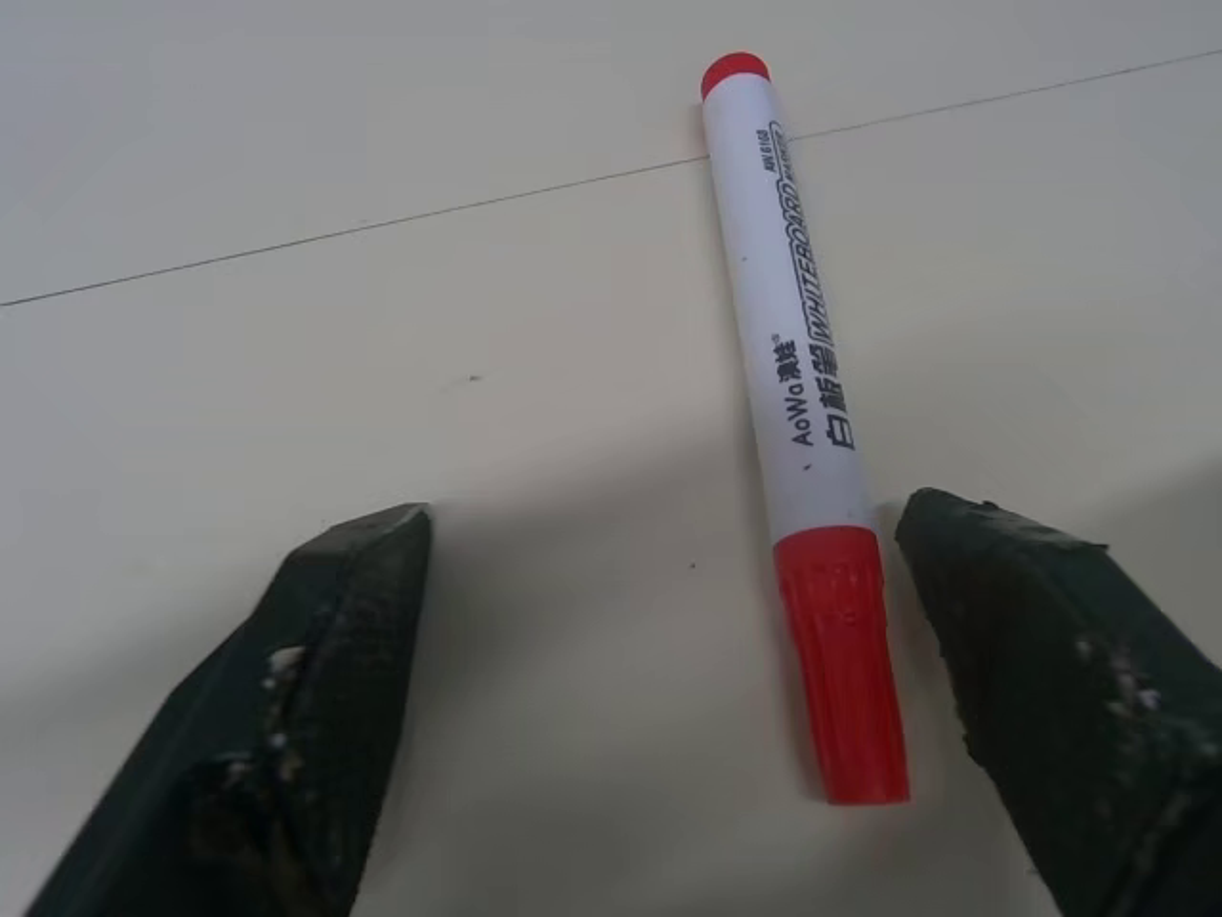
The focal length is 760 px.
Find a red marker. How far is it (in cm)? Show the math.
Location: (825, 543)
Edge pixels: (756, 439), (848, 421)
Apparent size = sqrt((848 - 756)**2 + (439 - 421)**2) = 94 px
Physical size ~ 1.3 cm
Distance from the camera = focal length * physical size / apparent size = 760 * 1.3 / 94 = 10.5 cm
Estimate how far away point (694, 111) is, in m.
0.159
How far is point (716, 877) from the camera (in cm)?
8.9
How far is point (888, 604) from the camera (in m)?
0.107
